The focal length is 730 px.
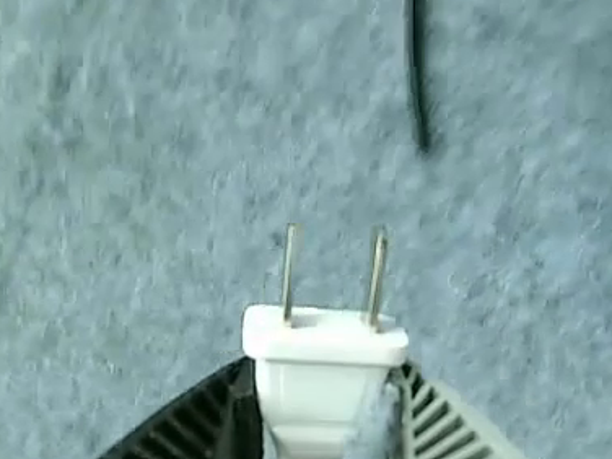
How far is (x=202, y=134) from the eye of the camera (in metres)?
0.22

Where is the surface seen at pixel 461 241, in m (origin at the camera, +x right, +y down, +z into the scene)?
(0.044, 0.003, 0.209)

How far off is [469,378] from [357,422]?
103 mm

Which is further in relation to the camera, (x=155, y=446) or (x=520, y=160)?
(x=520, y=160)

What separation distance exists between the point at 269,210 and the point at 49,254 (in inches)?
2.89

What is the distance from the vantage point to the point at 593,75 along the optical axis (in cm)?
19.8

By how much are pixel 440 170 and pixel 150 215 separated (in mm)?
89

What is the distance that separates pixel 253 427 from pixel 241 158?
0.378ft

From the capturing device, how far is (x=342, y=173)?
0.21 meters

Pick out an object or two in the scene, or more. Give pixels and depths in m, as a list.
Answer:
- white two-prong plug (321, 370): 0.117 m

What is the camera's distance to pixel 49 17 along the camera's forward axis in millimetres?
228

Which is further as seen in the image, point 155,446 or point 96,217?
point 96,217

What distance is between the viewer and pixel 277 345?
0.12m

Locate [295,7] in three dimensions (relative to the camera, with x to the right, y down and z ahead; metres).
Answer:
(-0.003, -0.062, 0.212)

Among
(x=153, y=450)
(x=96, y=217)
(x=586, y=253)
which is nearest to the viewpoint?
(x=153, y=450)

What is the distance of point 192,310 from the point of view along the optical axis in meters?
0.23

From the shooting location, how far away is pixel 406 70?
0.682 feet

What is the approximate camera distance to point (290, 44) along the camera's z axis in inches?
8.42
